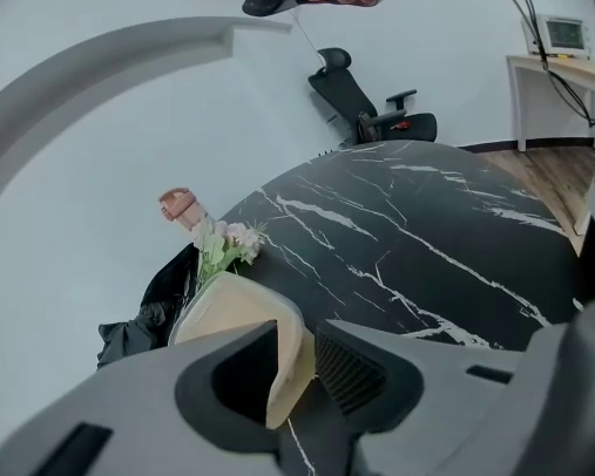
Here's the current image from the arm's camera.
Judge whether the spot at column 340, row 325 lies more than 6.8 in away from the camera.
no

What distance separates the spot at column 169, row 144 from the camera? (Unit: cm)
Approximately 48.7 cm.

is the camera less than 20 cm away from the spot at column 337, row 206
no

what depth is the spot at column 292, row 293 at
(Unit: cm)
About 19.4 cm.

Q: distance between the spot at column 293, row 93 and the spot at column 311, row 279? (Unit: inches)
Estimated: 45.8 in.

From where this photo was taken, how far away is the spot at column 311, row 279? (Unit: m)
0.195 m.

